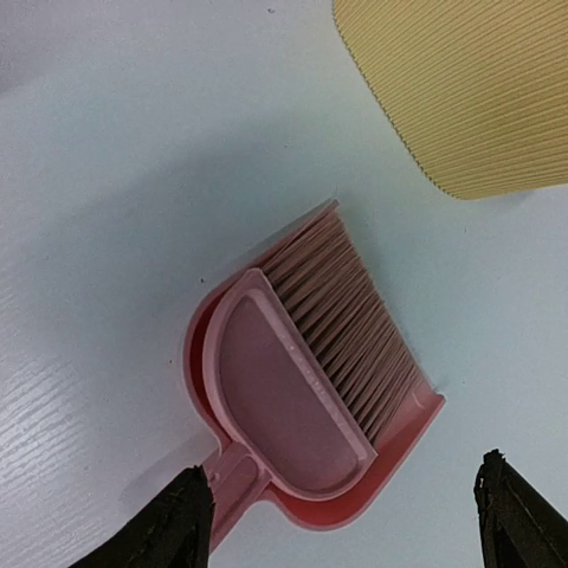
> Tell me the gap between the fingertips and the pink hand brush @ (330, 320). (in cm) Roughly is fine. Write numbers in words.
twelve centimetres
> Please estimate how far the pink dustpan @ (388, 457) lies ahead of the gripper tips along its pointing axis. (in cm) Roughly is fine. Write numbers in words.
nine centimetres
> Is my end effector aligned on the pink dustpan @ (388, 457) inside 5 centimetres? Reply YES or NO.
NO
